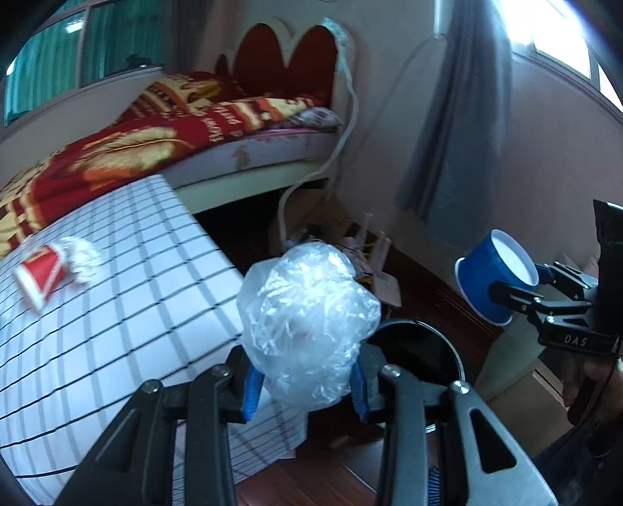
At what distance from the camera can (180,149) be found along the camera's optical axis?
0.494m

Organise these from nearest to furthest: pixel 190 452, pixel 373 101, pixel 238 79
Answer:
pixel 190 452, pixel 373 101, pixel 238 79

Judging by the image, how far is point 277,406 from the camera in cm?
18.5

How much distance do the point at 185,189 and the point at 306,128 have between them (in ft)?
1.553

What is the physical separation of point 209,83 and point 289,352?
1.536 metres

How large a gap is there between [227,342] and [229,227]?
3.226 feet

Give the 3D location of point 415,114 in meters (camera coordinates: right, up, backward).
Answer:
(0.381, 0.516, -0.630)

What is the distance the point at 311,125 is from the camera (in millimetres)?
748

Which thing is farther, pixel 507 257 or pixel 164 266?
pixel 164 266

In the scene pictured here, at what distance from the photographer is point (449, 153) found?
475 millimetres

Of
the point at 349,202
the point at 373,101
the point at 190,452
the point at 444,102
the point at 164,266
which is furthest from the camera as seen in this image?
the point at 349,202

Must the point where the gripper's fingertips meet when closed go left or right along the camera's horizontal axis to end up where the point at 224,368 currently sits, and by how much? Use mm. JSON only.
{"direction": "left", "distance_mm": 28}

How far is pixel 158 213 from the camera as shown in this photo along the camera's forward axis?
321 millimetres

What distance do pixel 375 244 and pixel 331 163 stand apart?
1.282 feet

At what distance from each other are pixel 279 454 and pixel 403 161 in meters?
0.917

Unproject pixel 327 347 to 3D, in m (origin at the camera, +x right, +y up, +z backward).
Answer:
(0.008, -0.028, -0.077)

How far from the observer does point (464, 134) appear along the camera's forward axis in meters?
0.419

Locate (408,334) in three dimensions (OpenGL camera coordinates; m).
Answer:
(0.224, -0.150, -0.465)

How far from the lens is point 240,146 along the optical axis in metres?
0.620

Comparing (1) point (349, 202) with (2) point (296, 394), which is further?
(1) point (349, 202)

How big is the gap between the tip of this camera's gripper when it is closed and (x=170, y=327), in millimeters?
126

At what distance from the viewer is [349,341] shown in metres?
0.082

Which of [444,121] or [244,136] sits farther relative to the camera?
[244,136]

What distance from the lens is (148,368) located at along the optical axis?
146mm

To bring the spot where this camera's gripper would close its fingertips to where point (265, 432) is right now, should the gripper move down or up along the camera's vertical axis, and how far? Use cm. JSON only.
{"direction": "down", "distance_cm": 14.7}

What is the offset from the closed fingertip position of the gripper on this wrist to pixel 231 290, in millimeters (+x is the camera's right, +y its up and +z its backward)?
(-69, 11, -84)

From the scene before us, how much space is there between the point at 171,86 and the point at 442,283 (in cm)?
175.7
